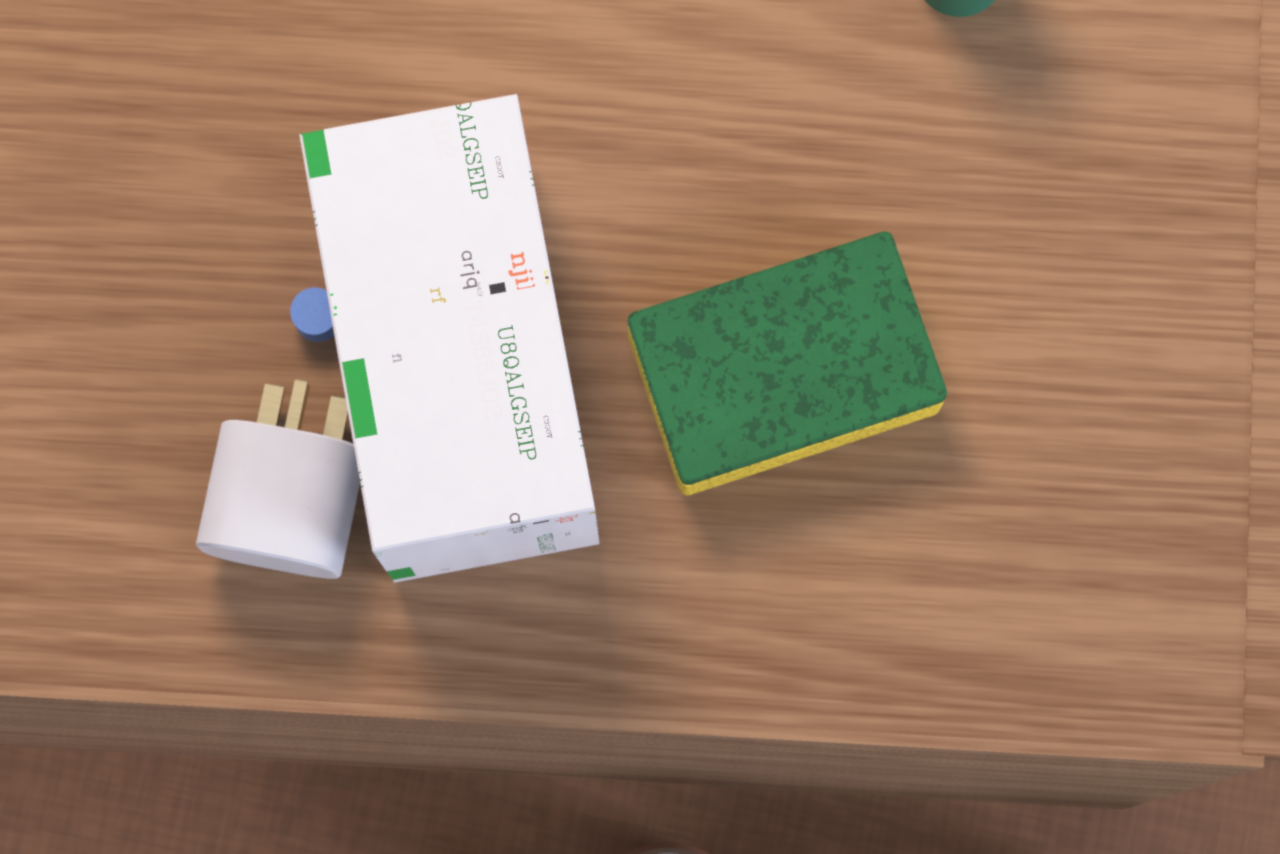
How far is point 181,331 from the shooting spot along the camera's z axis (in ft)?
3.363

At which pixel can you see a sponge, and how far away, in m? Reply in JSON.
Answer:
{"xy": [786, 362], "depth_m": 0.993}

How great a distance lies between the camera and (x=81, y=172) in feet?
3.393

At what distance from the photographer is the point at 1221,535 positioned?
3.321 ft

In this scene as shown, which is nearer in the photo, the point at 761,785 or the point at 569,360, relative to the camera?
the point at 569,360

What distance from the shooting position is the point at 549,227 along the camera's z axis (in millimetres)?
1030

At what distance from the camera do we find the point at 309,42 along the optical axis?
1.041 metres

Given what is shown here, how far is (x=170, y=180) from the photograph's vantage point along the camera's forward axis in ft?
3.391

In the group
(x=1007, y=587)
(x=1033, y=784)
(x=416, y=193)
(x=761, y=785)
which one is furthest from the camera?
(x=761, y=785)

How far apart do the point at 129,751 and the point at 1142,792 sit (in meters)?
0.421

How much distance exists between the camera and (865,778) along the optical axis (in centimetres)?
118.6

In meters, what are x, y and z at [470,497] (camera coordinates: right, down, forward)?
(-0.051, 0.021, 0.933)

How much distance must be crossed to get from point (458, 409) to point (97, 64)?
0.658 feet

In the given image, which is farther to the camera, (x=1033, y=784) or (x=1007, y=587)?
(x=1033, y=784)

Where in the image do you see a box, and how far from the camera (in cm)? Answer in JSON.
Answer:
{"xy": [449, 339], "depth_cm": 94.1}

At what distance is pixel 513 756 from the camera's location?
1175mm

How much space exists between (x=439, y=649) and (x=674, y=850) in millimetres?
206

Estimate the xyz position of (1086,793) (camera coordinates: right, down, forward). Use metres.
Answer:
(0.173, 0.142, 1.200)

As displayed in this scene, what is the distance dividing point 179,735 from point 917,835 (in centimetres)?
32.2
